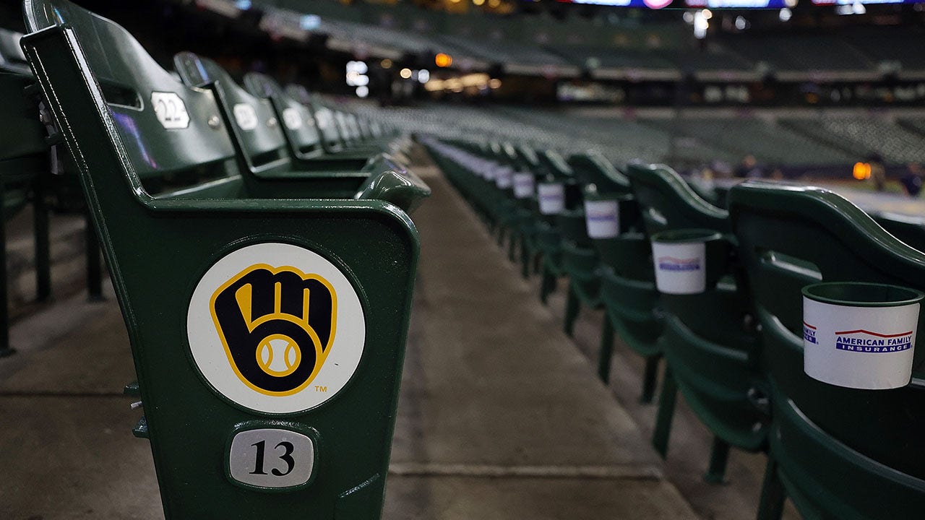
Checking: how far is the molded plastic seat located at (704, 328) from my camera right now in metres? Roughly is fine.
That's 1.8 m.
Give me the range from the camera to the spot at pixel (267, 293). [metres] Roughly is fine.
Approximately 1.3 m.
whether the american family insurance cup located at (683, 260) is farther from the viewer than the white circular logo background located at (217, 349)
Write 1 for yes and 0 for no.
1
